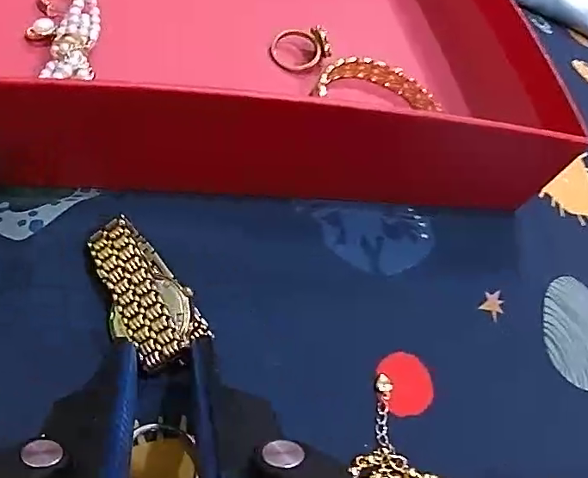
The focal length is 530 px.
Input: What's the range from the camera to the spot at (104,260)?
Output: 5.3 in
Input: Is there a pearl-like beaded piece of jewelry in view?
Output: Yes, there is.
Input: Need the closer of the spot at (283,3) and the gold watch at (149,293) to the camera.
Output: the gold watch at (149,293)
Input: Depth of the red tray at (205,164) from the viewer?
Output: 5.7 in
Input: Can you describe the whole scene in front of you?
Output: A red box with a pink interior holds a ring, a gold-coloured bracelet-like piece and a beaded piece of jewelry. In front of it, a gold watch is at the tips of my gripper, above a dark blue cloth with colourful printed shapes. Another gold-coloured piece with a small chain lies near the bottom edge.
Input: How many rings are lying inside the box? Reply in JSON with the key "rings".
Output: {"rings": 1}
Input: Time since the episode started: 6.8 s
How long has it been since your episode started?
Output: It has been 6.8 seconds since the episode started.
